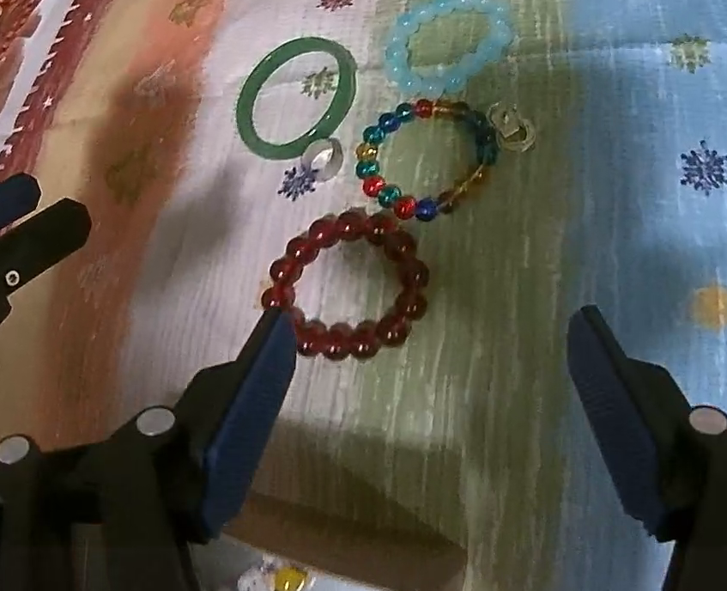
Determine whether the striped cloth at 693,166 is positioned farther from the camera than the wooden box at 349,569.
Yes
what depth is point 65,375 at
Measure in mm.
About 292 mm
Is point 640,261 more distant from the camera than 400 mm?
No
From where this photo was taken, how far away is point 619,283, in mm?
About 187 mm
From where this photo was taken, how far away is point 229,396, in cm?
About 9.3 cm
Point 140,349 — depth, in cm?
About 27.2 cm
